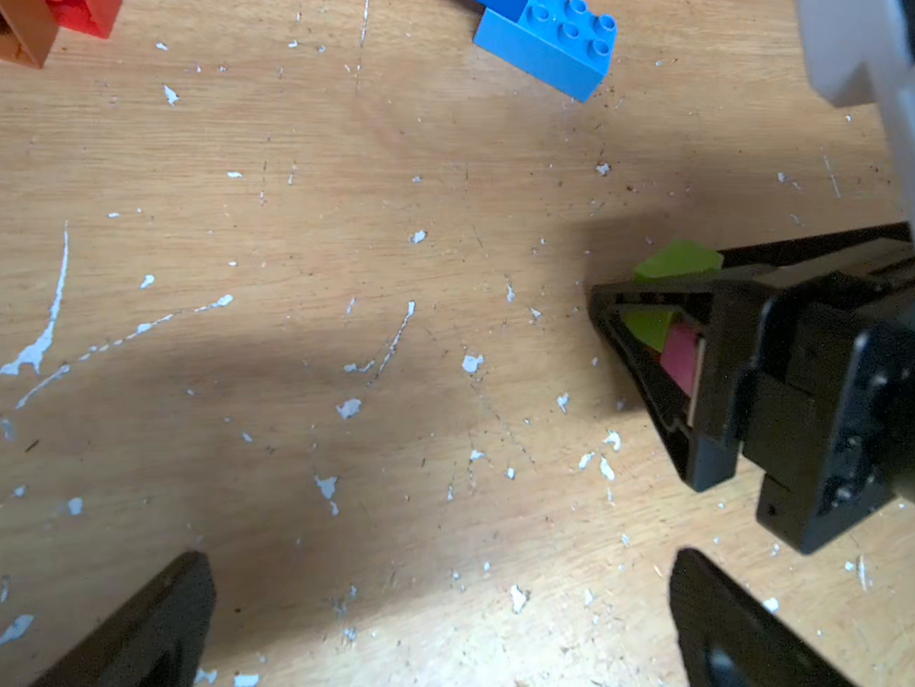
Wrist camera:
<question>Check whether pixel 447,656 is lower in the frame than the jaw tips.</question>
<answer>Yes.</answer>
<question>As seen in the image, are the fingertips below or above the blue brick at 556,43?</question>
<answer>Below.</answer>
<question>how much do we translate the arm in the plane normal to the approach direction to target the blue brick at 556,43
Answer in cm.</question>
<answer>5.8 cm right / 9.1 cm up.</answer>
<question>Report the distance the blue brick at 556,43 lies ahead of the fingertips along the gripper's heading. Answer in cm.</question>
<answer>18.2 cm.</answer>
